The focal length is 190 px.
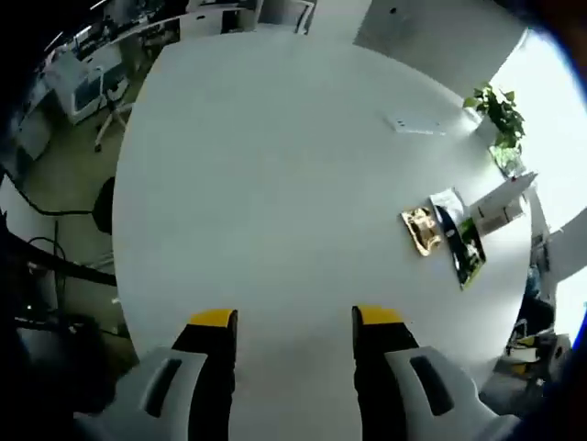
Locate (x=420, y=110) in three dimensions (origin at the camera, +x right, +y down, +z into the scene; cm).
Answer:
(33.7, -30.0, 39.0)

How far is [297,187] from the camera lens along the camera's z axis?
0.202m

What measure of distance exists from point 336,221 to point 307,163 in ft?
0.250

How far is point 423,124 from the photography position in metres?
0.352

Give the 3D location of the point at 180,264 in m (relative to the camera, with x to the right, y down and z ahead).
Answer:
(-0.105, 0.039, 0.149)

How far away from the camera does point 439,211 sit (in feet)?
0.777

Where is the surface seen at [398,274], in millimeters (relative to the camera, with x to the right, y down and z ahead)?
(111, 59, 188)

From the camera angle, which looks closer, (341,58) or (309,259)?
(309,259)

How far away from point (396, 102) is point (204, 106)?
416 mm

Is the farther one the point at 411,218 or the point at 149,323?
the point at 411,218

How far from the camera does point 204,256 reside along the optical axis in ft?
0.514

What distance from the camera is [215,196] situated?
0.180 meters

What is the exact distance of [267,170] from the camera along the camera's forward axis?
0.203 meters

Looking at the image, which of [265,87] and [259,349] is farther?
[265,87]

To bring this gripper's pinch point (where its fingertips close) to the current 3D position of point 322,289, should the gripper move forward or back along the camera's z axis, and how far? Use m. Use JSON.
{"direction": "forward", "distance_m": 0.043}

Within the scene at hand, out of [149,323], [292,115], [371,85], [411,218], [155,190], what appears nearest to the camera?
[149,323]

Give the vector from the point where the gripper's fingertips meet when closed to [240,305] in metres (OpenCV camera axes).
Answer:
(-0.045, 0.021, 0.024)

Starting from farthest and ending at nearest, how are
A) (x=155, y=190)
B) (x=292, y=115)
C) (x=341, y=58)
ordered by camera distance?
1. (x=341, y=58)
2. (x=292, y=115)
3. (x=155, y=190)

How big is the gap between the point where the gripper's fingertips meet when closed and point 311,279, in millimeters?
47

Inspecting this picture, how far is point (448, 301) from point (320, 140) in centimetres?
28.2

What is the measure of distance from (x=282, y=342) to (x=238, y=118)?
0.261 metres

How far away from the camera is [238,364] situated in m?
0.127

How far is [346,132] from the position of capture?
0.841ft

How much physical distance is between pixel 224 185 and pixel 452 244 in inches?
12.39

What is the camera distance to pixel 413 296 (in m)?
0.181

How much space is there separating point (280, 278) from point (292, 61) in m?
0.450

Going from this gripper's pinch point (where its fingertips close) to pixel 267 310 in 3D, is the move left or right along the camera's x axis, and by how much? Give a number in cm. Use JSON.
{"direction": "left", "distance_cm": 2.3}
